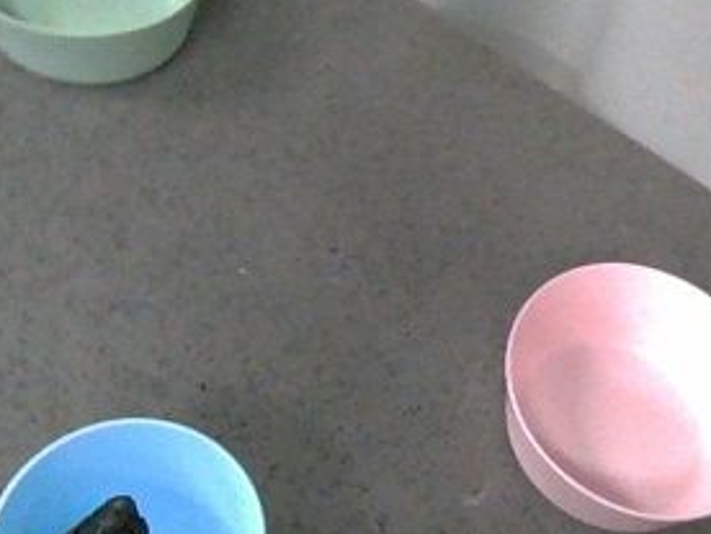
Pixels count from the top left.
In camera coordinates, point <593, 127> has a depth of 58 centimeters.
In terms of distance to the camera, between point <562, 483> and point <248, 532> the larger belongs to point <562, 483>.
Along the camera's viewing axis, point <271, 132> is 54 centimeters out.
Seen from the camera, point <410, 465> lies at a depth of 43 centimeters.
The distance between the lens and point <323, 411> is 45 centimeters.
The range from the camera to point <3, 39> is 52 centimeters.
